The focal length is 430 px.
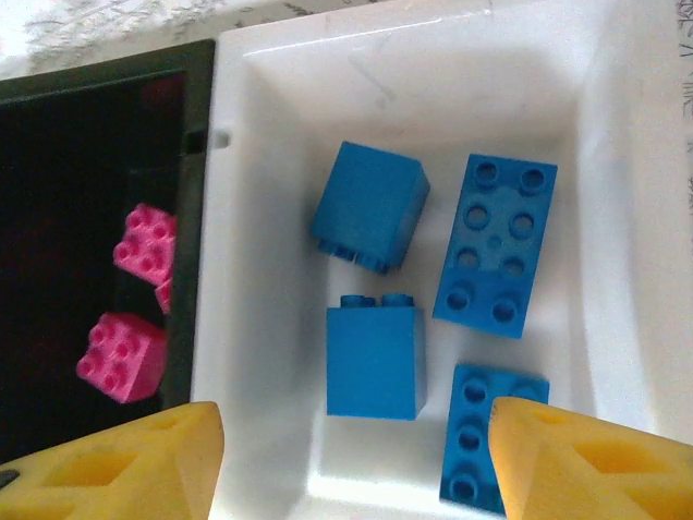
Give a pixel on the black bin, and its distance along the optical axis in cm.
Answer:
[64, 161], 20.0 cm

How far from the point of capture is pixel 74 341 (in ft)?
0.664

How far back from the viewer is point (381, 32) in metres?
0.117

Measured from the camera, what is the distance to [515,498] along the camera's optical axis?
0.264 feet

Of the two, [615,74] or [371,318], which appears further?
[371,318]

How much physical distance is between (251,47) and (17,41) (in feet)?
0.863

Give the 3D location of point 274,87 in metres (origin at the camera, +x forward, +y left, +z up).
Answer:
(0.137, 0.023, 0.056)

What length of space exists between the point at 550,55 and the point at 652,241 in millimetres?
61

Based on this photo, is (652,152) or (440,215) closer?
(652,152)

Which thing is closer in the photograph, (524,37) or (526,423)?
(526,423)

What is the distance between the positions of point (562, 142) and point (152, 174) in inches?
7.68

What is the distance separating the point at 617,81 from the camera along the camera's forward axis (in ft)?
0.328

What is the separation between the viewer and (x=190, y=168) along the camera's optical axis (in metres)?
0.130

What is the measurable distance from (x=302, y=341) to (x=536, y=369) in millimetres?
90

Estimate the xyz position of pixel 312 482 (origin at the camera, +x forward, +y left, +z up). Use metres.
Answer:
(0.182, 0.015, -0.096)

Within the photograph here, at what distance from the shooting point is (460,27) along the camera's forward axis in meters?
0.112

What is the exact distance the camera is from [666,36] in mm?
93

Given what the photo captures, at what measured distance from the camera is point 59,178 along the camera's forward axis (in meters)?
0.198
